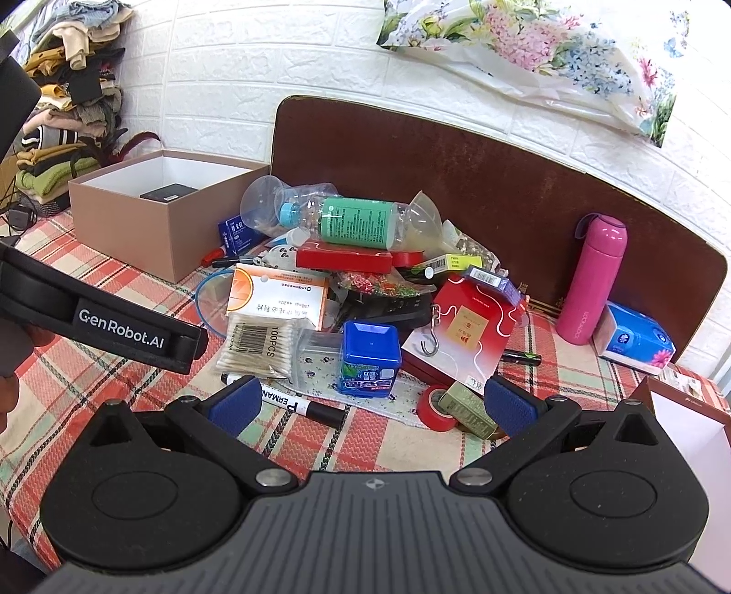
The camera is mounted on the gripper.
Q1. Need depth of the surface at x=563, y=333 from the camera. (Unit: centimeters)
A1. 47.5 centimeters

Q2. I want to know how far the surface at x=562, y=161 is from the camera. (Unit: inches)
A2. 16.9 inches

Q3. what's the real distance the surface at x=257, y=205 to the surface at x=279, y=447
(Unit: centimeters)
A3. 36.6 centimeters

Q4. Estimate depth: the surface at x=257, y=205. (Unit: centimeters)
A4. 49.5 centimeters

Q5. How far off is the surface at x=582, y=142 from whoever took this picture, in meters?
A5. 0.417 meters

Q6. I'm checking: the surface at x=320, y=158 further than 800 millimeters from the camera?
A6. no

